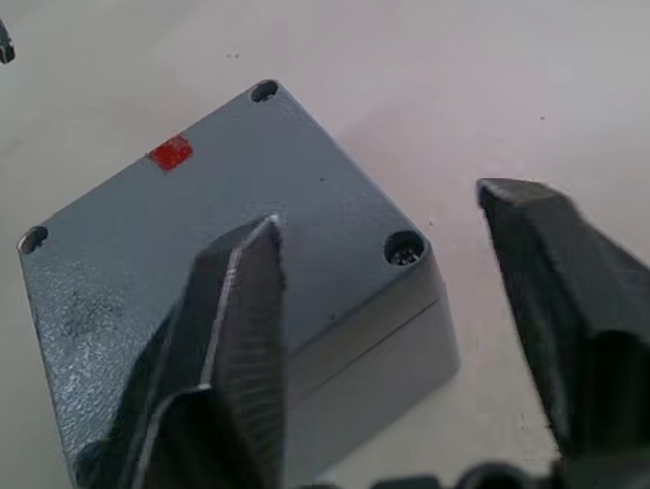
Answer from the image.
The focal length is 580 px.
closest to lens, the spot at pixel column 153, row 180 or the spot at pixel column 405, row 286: The spot at pixel column 405, row 286
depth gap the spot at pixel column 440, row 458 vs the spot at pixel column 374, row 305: 30 millimetres
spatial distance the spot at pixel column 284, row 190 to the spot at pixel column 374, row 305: 33 millimetres
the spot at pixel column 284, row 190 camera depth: 120 millimetres
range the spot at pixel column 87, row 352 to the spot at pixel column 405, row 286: 61 millimetres
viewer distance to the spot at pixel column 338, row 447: 129 millimetres
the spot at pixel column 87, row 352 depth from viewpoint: 110 millimetres
